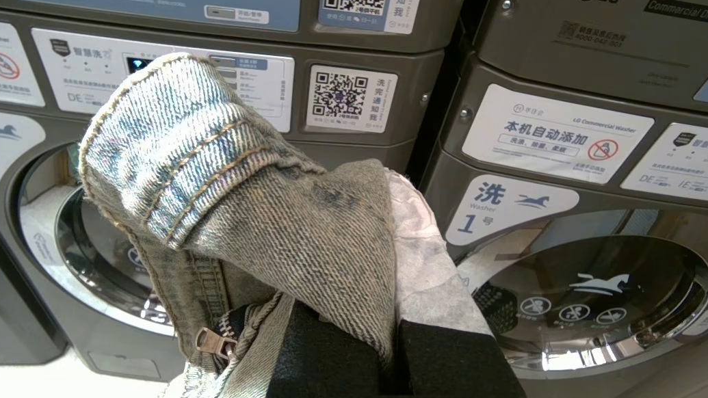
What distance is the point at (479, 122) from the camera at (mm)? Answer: 550mm
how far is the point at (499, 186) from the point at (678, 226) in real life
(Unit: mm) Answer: 283mm
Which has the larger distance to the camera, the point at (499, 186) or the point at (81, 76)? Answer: The point at (499, 186)
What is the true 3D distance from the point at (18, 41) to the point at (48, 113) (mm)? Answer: 94mm
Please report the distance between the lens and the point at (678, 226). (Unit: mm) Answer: 664mm
